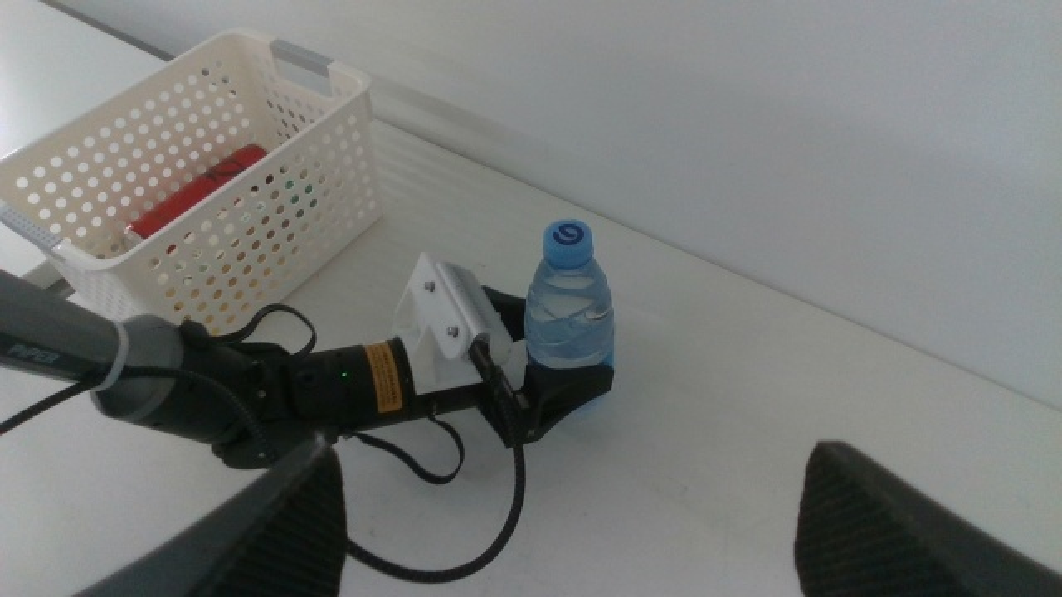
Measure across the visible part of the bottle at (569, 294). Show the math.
True size ≈ 5.4 cm
Edges: (528, 294), (609, 294)
Size in the image = 609 - 528 = 81 px
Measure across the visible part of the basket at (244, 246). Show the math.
True size ≈ 21.6 cm
Edges: (145, 80), (273, 301)
Size in the image = √((273 - 145)² + (301 - 80)²) = 255 px
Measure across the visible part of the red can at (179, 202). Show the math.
True size ≈ 15.5 cm
Edges: (127, 238), (259, 147)
Size in the image = √((259 - 127)² + (238 - 147)²) = 160 px
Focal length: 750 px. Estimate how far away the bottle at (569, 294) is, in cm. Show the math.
Distance from the camera = focal length · true size / size in the image = 750 · 5.4 / 81 = 50.0 cm
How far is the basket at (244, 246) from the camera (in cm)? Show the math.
Distance from the camera = focal length · true size / size in the image = 750 · 21.6 / 255 = 63.5 cm
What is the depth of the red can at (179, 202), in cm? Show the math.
Distance from the camera = focal length · true size / size in the image = 750 · 15.5 / 160 = 72.7 cm
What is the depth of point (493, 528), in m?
0.527
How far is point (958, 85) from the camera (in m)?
0.463
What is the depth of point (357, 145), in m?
0.648
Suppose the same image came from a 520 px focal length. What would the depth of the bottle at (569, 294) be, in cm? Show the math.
Distance from the camera = focal length · true size / size in the image = 520 · 5.4 / 81 = 34.7 cm
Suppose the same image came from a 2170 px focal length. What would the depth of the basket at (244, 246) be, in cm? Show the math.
Distance from the camera = focal length · true size / size in the image = 2170 · 21.6 / 255 = 183.8 cm
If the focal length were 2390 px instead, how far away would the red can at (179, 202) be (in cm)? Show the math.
Distance from the camera = focal length · true size / size in the image = 2390 · 15.5 / 160 = 231.5 cm
